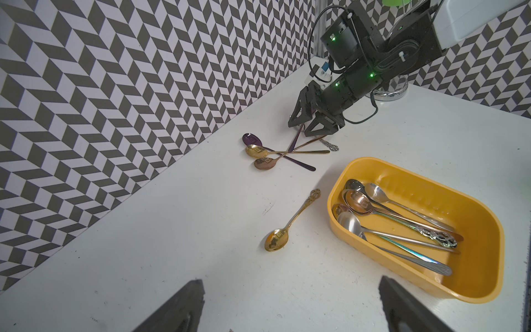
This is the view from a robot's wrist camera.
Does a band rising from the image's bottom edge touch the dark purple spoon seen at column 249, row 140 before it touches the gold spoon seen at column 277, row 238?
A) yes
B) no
B)
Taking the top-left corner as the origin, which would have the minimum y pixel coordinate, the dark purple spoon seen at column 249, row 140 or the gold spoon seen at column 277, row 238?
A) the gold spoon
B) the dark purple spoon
B)
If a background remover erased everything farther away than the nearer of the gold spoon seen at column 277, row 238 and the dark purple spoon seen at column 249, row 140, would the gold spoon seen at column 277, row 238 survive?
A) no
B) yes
B)
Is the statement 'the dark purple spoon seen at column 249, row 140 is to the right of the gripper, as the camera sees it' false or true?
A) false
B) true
A)
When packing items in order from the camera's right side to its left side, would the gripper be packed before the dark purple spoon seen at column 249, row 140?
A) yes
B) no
A)
